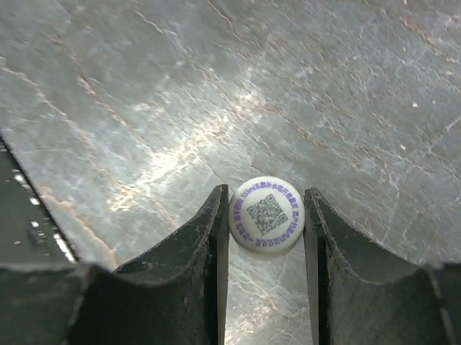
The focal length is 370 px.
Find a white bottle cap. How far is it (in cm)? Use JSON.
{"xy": [266, 208], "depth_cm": 12.0}
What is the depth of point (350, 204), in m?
0.216
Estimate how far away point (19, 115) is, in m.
0.237
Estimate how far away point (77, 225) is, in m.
0.229
